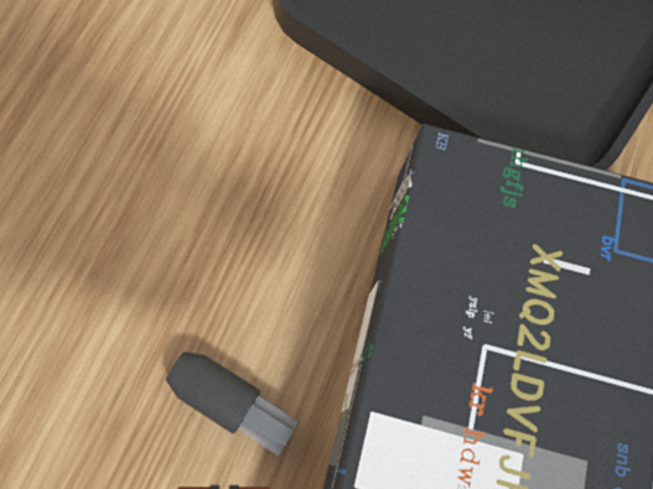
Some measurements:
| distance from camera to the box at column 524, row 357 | 17.2 centimeters |
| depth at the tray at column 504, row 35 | 24.9 centimeters |
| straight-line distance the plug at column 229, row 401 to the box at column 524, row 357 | 8.5 centimeters |
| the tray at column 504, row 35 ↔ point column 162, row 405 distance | 18.5 centimeters |
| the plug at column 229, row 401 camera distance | 18.9 centimeters |
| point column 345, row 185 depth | 22.7 centimeters |
